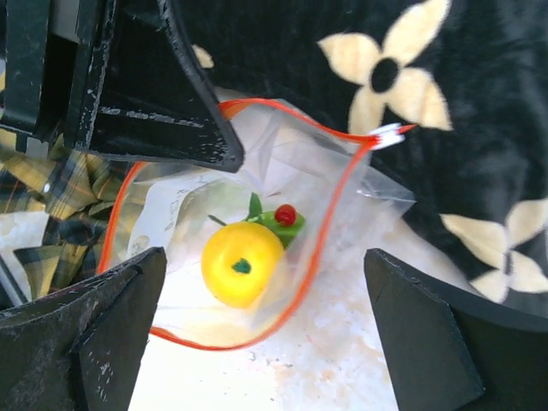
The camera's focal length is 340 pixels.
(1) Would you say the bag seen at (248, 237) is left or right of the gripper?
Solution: Left, that's it.
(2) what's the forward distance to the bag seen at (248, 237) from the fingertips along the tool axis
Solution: 3.5 in forward.
